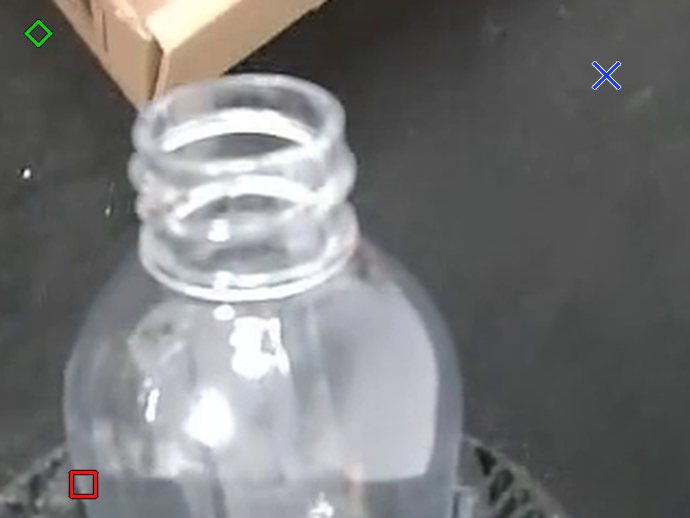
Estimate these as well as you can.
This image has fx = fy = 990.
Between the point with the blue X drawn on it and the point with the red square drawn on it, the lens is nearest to the point with the red square drawn on it.
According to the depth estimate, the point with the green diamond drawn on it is 0.235 m from the camera.
